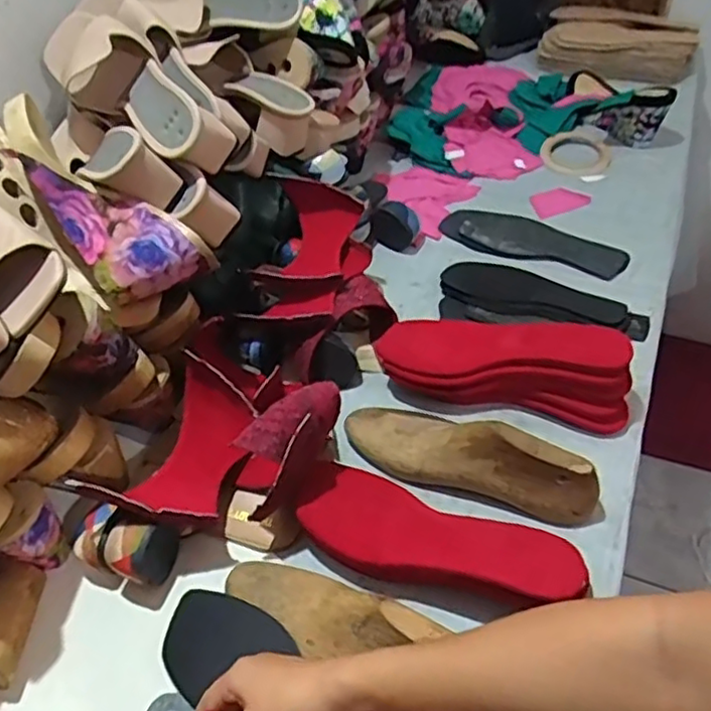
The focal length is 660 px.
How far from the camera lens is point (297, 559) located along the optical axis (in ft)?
1.907

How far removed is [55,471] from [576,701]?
0.422 m

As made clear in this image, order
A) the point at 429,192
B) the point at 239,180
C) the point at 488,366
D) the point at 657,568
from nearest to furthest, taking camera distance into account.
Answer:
1. the point at 488,366
2. the point at 239,180
3. the point at 429,192
4. the point at 657,568

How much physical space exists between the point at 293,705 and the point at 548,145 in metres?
0.919

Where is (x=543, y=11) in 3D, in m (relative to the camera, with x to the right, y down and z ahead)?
(0.385, -0.704, 1.362)

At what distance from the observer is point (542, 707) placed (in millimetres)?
344

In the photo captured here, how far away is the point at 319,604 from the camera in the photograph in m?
0.501

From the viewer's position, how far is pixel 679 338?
172.9 centimetres

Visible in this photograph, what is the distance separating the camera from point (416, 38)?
1277 millimetres

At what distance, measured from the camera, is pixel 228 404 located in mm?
642

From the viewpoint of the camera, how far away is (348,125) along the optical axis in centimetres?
93.5

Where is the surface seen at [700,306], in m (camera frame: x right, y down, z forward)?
(0.841, -0.119, 1.603)

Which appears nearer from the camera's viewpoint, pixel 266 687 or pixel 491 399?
pixel 266 687

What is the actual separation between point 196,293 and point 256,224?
147mm

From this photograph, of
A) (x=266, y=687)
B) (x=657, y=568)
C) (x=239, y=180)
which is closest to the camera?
(x=266, y=687)

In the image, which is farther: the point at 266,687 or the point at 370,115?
the point at 370,115

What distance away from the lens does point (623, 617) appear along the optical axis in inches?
13.16

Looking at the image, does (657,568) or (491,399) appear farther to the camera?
(657,568)

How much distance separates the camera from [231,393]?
0.641m

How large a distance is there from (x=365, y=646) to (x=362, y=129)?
2.441ft

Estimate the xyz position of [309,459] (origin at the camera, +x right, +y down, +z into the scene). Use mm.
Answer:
(-39, 90, 567)

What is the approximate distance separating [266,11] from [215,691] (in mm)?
729

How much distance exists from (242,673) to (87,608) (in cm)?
19.7
